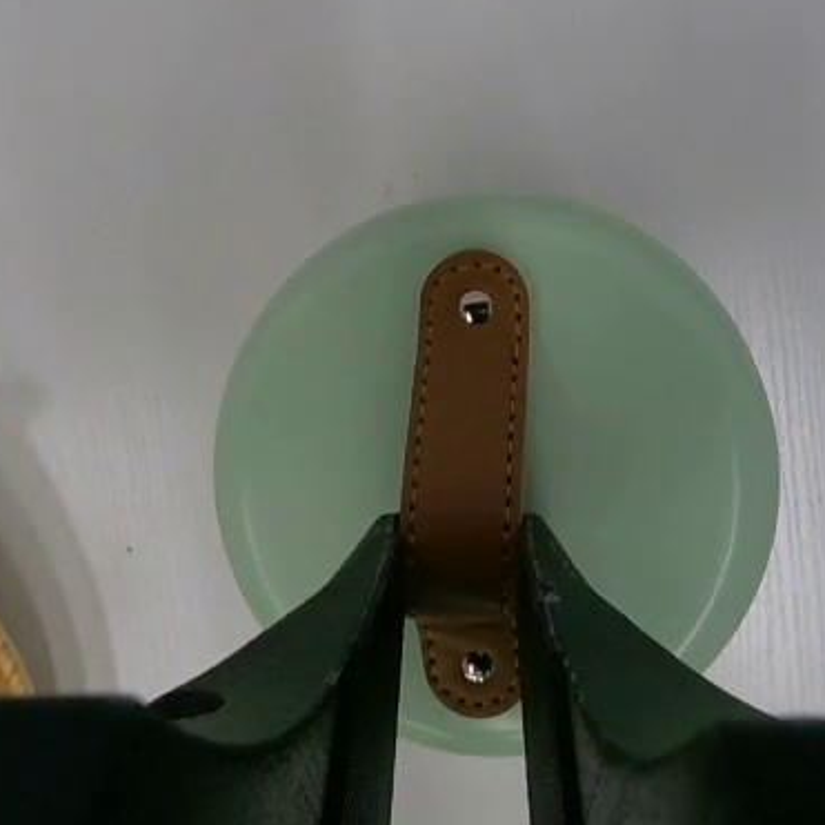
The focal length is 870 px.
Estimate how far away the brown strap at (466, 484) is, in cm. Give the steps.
Physical size ≈ 1.9 cm
Endpoints: (406, 482), (522, 486)
Apparent size = √((522 - 406)² + (486 - 482)²) = 116 px
Distance from the camera = focal length · physical size / apparent size = 870 · 1.9 / 116 = 14.2 cm
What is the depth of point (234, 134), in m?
0.31
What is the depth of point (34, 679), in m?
0.36
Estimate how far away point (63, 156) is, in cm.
31.9
